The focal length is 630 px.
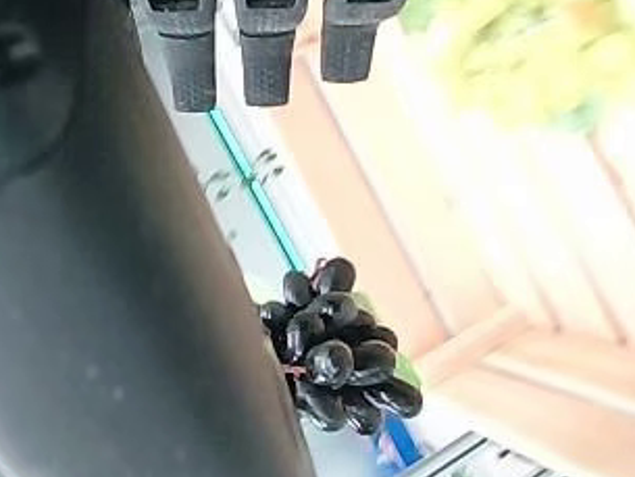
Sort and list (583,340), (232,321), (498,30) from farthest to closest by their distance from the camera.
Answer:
1. (583,340)
2. (498,30)
3. (232,321)

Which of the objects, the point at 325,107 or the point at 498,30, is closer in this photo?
the point at 498,30

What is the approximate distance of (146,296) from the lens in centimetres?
7.2

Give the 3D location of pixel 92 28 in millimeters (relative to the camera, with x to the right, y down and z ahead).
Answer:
(-23, -21, 59)

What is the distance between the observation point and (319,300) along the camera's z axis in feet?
1.225

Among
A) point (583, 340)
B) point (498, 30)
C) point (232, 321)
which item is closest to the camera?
point (232, 321)

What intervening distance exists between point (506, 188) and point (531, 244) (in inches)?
2.21

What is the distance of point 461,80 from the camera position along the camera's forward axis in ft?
1.589

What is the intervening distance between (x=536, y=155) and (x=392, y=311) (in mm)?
208

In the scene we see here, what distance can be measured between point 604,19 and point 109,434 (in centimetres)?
36.8

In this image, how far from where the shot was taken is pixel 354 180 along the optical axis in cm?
64.5

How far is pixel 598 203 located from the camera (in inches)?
20.00

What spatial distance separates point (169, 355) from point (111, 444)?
14 millimetres

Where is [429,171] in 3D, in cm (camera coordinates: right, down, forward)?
(10.9, -6.9, 66.2)

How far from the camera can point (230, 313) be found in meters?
0.088

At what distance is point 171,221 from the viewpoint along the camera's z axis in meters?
0.075

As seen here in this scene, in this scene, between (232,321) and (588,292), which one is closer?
(232,321)

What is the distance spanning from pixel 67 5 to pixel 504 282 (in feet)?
2.149

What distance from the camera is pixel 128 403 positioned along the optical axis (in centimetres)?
7.7

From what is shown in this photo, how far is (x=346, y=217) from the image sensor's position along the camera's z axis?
25.37 inches

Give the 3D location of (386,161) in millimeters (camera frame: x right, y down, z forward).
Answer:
(66, -79, 649)

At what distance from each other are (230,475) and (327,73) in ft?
0.371
